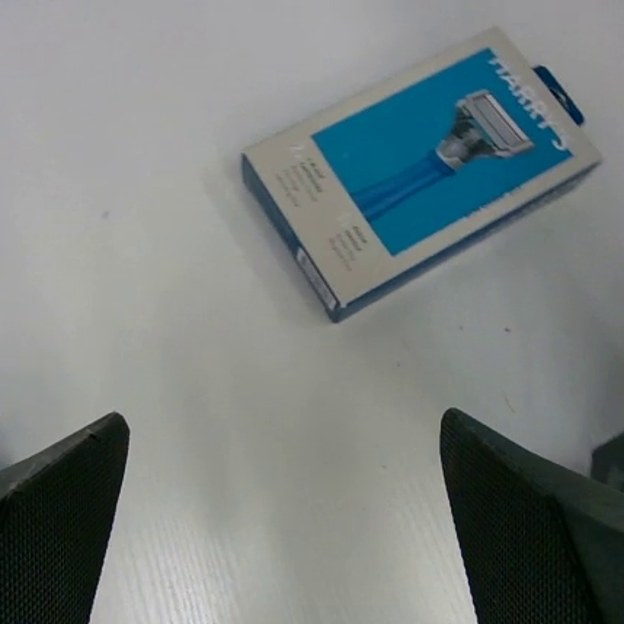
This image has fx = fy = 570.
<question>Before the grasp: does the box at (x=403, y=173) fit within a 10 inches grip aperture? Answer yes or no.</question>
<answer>Yes</answer>
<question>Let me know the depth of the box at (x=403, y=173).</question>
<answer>About 13.2 inches</answer>
